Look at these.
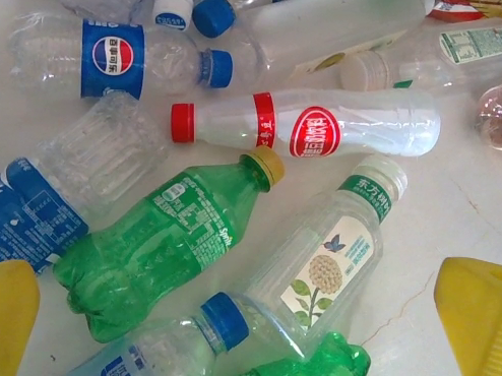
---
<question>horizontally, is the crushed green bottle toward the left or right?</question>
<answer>right</answer>
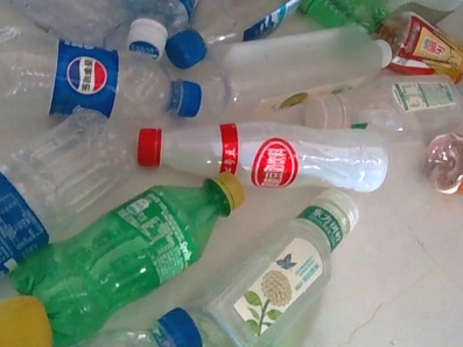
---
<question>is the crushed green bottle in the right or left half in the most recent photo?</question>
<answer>right</answer>
